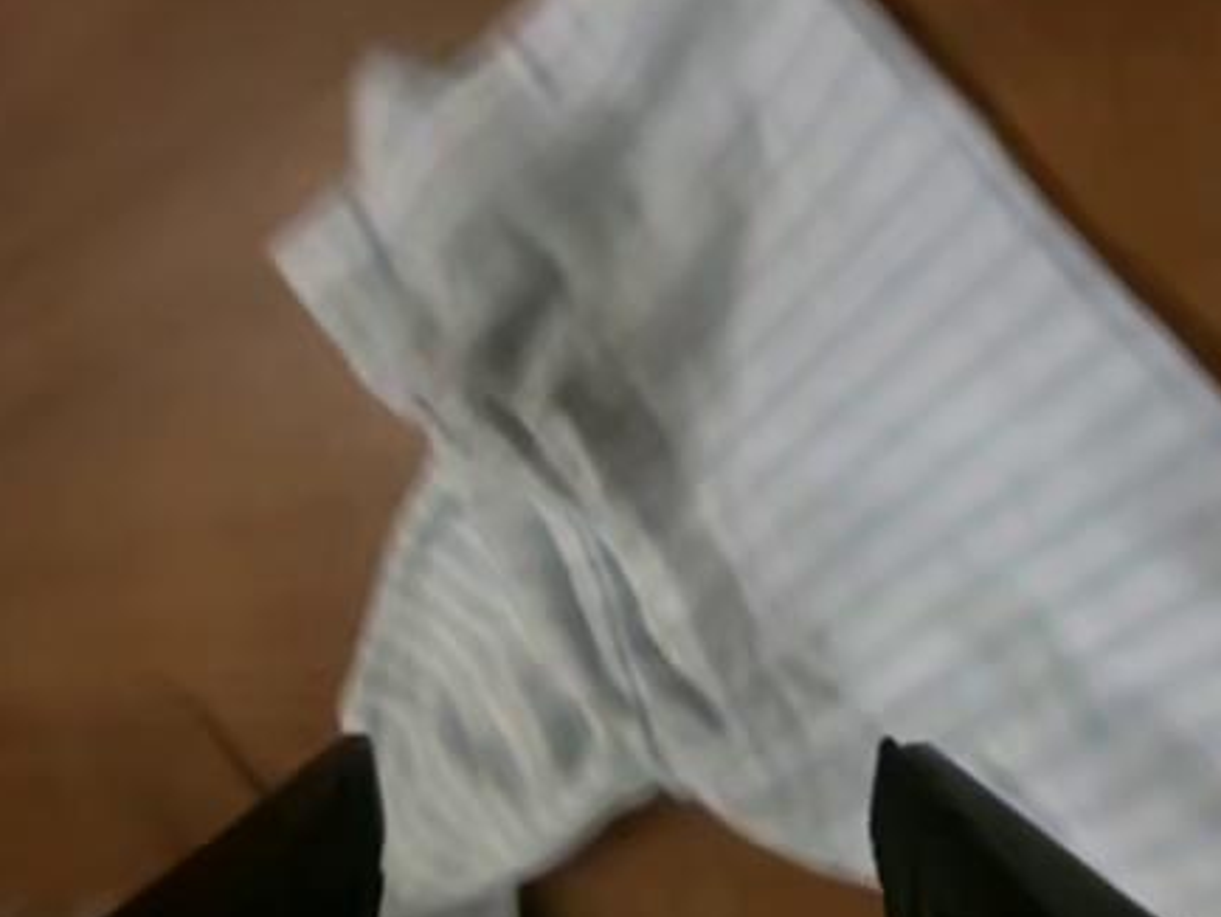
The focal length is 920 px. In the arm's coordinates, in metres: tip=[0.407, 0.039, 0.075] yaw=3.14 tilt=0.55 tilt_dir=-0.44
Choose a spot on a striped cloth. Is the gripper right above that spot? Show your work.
Striped cloth: at (848, 496)
Spot straight below the gripper: (879, 552)
Offset right in the picture ≈ -0.007 m
Offset up in the picture ≈ 0.010 m
Picture right, in the arm's axes = (cos(yaw), sin(yaw)) = (cos(3.14), sin(3.14)) = (-1.000, 0.002)
Picture up, in the arm's axes = (-sin(yaw), cos(yaw)) = (-0.002, -1.000)
Move = offset right × picture right + offset up × picture up = -0.007 × (-1.000, 0.002) + 0.010 × (-0.002, -1.000) = (0.007, -0.010) m
New position = tip + move = (0.407, 0.039) + (0.007, -0.010) = (0.414, 0.029) m
Length of the move = √(0.007² + (-0.010)²) = 0.012 m
Lined up (within 0.02 m)? 0.012 < 0.02, so yes
